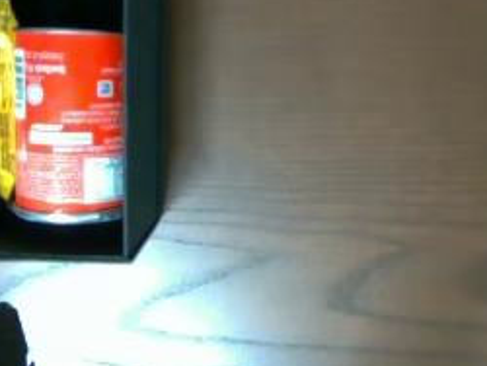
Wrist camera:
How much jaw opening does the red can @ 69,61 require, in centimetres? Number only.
5.2
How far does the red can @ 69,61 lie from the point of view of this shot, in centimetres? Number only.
32.7
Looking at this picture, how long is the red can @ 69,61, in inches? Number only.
3.9
